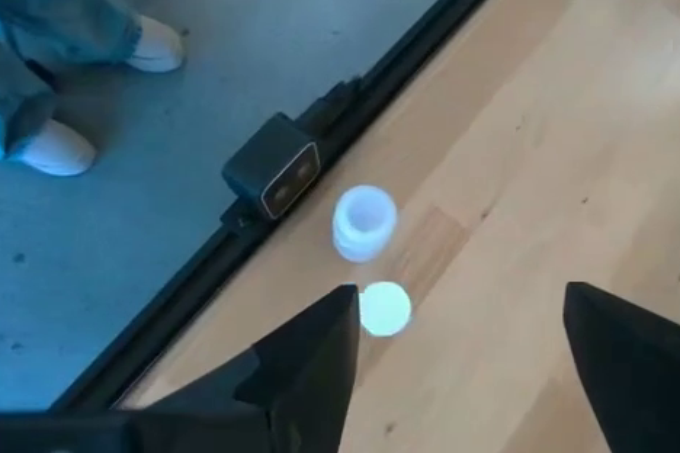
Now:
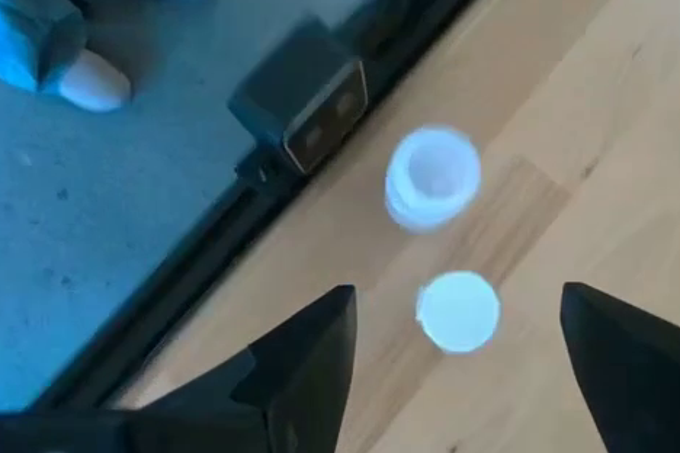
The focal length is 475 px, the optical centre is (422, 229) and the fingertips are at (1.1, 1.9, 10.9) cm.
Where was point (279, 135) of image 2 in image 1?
[260, 190]
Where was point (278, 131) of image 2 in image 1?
[258, 189]
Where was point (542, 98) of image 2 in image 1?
[449, 162]
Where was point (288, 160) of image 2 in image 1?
[262, 209]
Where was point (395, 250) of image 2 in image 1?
[342, 276]
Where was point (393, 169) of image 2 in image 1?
[337, 215]
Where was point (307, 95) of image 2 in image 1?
[278, 163]
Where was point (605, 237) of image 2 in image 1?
[499, 262]
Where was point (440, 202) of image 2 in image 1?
[372, 237]
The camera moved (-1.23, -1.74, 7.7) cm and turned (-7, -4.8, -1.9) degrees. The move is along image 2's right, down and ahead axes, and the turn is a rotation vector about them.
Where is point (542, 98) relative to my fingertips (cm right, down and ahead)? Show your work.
In image 1: (449, 162)
Lens distortion: small
Without the rotation = (449, 162) rotated by (7, 4.8, 1.9) degrees = (494, 102)
Parallax in x = 494 − 542 = -48 px
Pixels from centre = 494 − 422 = 72 px
Depth = (focal length × move right − pixels from centre × move ahead) ÷ parallax = (475 × (-1.23) − 72 × 7.7) ÷ (-48) = (-584.25 − 554.4) ÷ (-48) = -1138.65 ÷ (-48) = 23.7 cm
Right of the camera = (x − centre x) × depth ÷ focal length = (542 − 422) × 23.7 ÷ 475 = 6.0 cm
Down from the camera = (y − centre y) × depth ÷ focal length = (98 − 229) × 23.7 ÷ 475 = -6.5 cm
Offset = (right, down, depth) − fingertips = (6.0, -6.5, 23.7) − (1.1, 1.9, 10.9) = (4.9, -8.4, 12.8) cm
Would the fingertips close on that exact spot? no
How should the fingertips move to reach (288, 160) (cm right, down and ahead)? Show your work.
In image 1: (262, 209)
Lens distortion: small
Without the rotation = (262, 209) rotated by (7, 4.8, 1.9) degrees = (305, 147)
Parallax in x = 305 − 288 = 17 px
Pixels from centre = 305 − 422 = -117 px
Depth = (focal length × move right − pixels from centre × move ahead) ÷ parallax = (475 × (-1.23) − (-117) × 7.7) ÷ 17 = (-584.25 − (-900.9)) ÷ 17 = 316.65 ÷ 17 = 18.6 cm
Right of the camera = (x − centre x) × depth ÷ focal length = (288 − 422) × 18.6 ÷ 475 = -5.2 cm
Down from the camera = (y − centre y) × depth ÷ focal length = (160 − 229) × 18.6 ÷ 475 = -2.7 cm
Offset = (right, down, depth) − fingertips = (-5.2, -2.7, 18.6) − (1.1, 1.9, 10.9) = (-6.3, -4.6, 7.7) cm
Would the fingertips close on that exact spot? no
